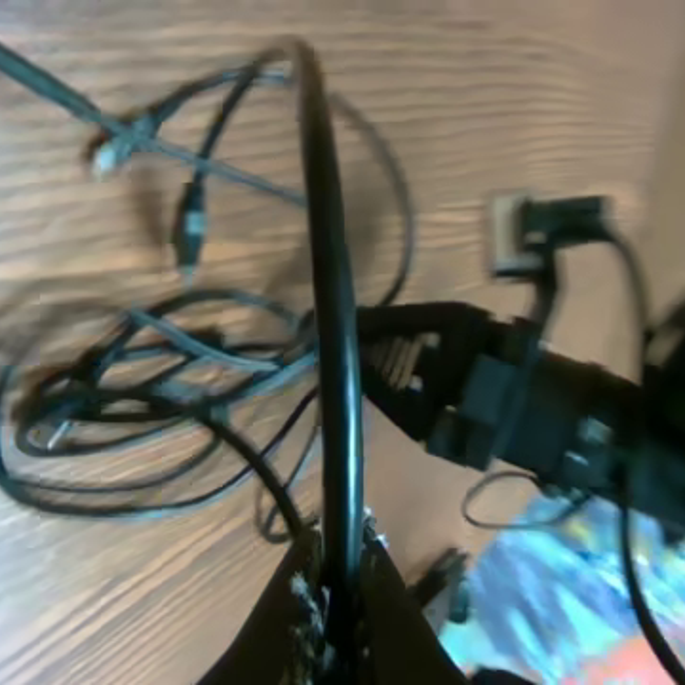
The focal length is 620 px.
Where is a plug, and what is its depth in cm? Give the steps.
Pixel: (189, 210)
Opposite edges: (180, 273), (199, 182)
Span in pixels = √((199 - 180)² + (273 - 182)²) = 93 px
Real span ≈ 4.1 cm
Depth = focal length × real span / span in pixels = 620 × 4.1 / 93 = 27.3 cm
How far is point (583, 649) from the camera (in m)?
1.093
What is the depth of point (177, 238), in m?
0.272
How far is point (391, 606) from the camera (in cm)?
6.8
